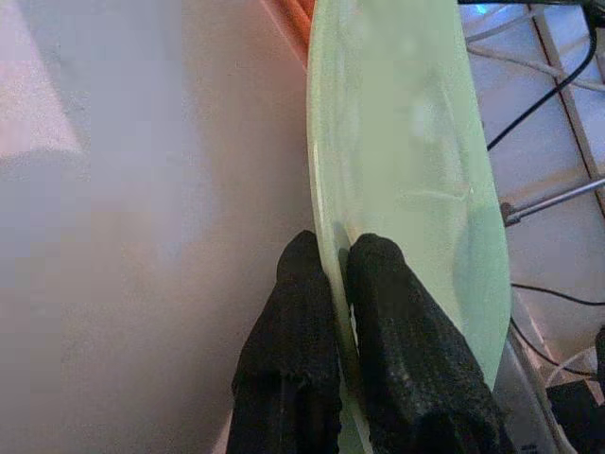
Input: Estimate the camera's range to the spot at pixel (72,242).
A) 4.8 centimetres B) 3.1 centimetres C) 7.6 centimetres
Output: C)
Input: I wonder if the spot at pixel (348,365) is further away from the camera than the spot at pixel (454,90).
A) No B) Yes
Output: A)
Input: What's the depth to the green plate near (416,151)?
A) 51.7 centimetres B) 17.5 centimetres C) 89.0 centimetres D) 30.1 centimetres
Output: B)
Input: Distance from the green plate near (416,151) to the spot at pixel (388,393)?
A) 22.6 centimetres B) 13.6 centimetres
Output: B)
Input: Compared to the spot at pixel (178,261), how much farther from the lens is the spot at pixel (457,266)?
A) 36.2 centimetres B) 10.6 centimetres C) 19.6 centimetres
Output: B)
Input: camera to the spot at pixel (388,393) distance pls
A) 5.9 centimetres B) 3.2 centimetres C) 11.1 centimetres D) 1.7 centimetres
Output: A)
